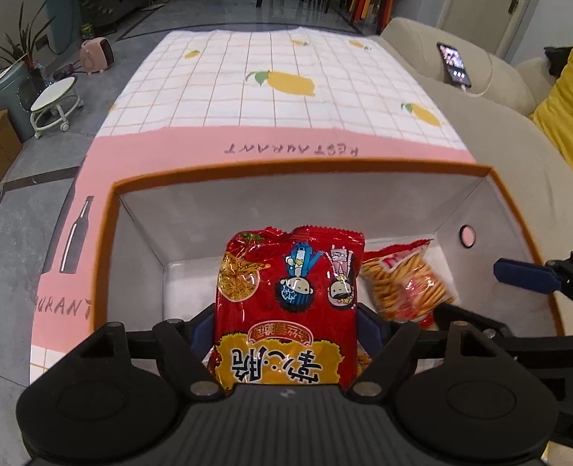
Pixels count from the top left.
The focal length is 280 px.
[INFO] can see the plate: 0
[INFO] measured depth of the orange-rimmed white box at (297, 168): 16.2 centimetres
[INFO] more remote of point (104, 270) and point (380, 225): Point (380, 225)
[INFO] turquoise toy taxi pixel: No turquoise toy taxi in view
